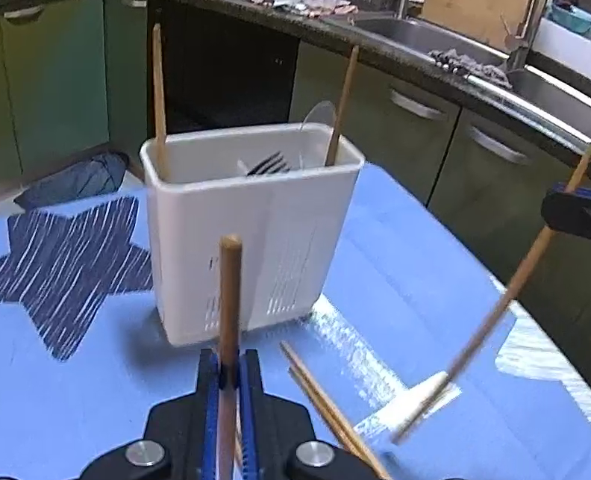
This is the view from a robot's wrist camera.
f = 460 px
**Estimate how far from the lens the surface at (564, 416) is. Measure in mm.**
362 mm

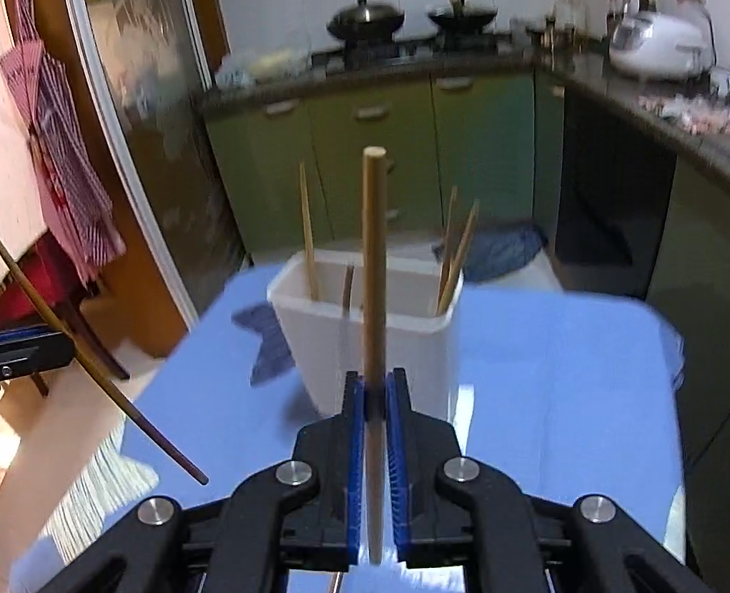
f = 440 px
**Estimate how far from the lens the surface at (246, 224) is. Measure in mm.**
1860 mm

